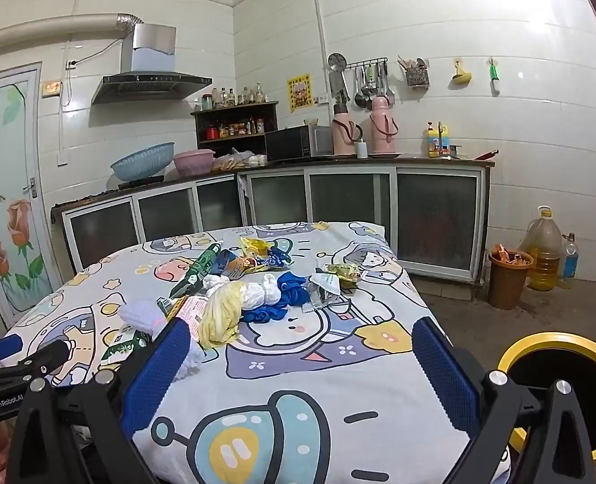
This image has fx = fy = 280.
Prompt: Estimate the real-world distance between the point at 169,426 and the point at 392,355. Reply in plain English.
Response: Straight-line distance, the point at 169,426 to the point at 392,355: 0.26 metres.

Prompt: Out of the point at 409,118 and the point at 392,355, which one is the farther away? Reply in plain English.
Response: Measured from the camera, the farther of the point at 409,118 and the point at 392,355 is the point at 409,118.

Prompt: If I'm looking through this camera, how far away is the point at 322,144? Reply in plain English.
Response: The range from the camera to the point at 322,144 is 1.97 metres.

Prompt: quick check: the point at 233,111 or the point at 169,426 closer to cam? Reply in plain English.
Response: Comparing how far the point at 233,111 and the point at 169,426 are from the camera, the nearer is the point at 169,426.

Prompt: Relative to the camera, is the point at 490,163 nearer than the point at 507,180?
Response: yes

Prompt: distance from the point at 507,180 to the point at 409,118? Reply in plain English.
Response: The direct distance between the point at 507,180 and the point at 409,118 works out to 0.81 metres.

